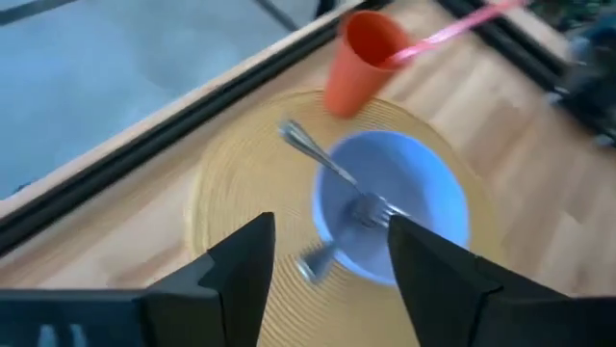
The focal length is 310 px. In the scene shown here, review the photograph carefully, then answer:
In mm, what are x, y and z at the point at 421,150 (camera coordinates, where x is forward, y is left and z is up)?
(312, -111, 26)

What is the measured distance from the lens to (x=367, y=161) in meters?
0.329

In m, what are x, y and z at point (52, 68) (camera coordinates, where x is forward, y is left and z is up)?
(1.173, 0.982, 0.410)

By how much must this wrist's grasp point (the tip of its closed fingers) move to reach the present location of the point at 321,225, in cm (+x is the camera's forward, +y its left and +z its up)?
(15.7, 0.0, -2.2)

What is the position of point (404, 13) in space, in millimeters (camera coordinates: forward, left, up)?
(523, -159, 274)

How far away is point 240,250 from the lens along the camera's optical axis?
75 millimetres

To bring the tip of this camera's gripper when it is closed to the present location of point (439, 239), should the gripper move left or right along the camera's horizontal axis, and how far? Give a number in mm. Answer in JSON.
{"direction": "right", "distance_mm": 25}

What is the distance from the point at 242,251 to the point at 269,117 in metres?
0.310

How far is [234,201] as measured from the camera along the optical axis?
319mm

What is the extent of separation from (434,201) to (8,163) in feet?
4.289

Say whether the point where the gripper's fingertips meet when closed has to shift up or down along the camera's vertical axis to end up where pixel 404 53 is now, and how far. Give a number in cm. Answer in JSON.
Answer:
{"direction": "up", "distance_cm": 14.7}

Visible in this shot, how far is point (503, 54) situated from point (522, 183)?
256 millimetres

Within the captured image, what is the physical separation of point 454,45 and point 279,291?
485mm

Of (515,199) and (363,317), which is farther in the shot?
(515,199)

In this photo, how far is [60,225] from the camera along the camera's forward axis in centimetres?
27.4

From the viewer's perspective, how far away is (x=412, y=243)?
0.289 feet

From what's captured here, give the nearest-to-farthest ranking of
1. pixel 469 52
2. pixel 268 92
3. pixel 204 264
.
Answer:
pixel 204 264 < pixel 268 92 < pixel 469 52

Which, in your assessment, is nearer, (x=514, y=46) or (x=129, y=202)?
(x=129, y=202)

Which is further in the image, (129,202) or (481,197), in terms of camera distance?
(481,197)

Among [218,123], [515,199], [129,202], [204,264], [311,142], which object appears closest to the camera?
[204,264]

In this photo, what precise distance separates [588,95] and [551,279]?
12.78 inches

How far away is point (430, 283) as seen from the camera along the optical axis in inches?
3.09

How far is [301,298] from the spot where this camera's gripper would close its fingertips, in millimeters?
214

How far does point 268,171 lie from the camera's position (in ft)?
1.122

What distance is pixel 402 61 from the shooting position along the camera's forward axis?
31.7 centimetres

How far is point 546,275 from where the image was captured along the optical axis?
1.256 ft

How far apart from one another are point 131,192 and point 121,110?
106.1 cm
